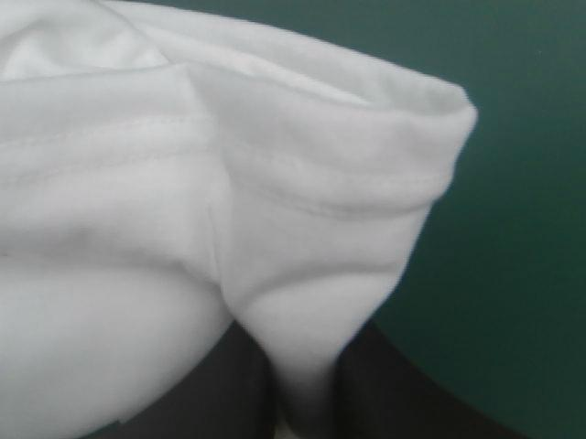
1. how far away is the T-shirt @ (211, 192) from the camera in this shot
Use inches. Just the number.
4.2
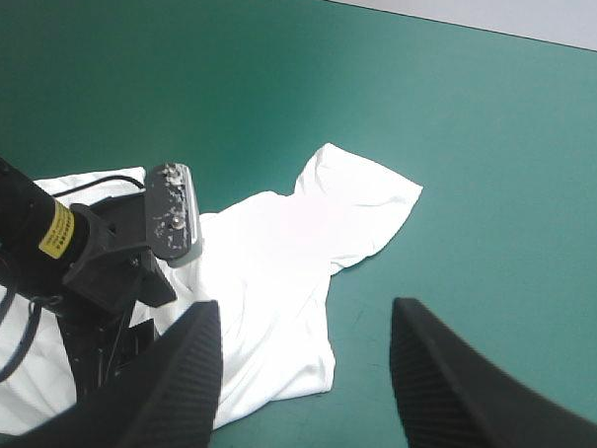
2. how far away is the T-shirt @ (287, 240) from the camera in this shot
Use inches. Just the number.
19.5
